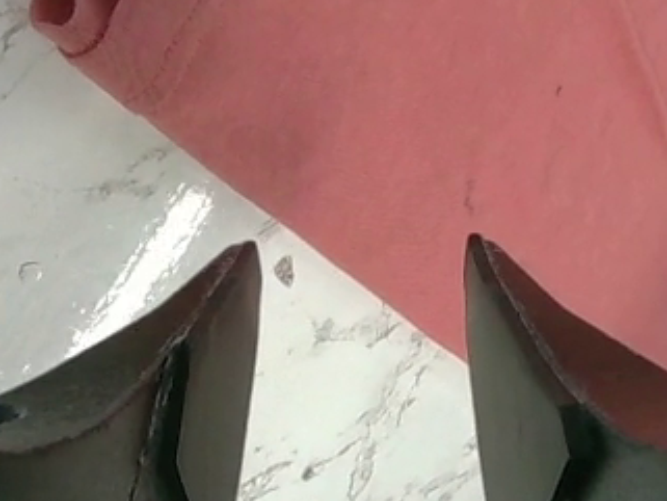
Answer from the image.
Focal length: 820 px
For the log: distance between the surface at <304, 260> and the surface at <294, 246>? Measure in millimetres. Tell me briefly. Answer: About 7 mm apart.
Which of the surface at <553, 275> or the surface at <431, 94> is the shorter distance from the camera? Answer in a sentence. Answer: The surface at <431, 94> is closer.
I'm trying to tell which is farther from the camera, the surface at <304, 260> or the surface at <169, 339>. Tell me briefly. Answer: the surface at <304, 260>
